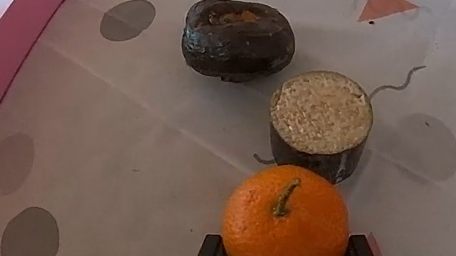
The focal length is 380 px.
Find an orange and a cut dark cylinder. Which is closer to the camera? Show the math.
Orange: pixel (286, 228), depth ≈ 10.2 cm
Cut dark cylinder: pixel (321, 129), depth ≈ 12.5 cm
Compare the depths: 10.2 < 12.5
Closer: orange
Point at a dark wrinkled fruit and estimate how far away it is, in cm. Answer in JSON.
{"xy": [238, 40], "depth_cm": 14.1}
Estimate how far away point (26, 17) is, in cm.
16.6
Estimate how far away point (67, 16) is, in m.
0.187
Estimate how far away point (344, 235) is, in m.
0.109
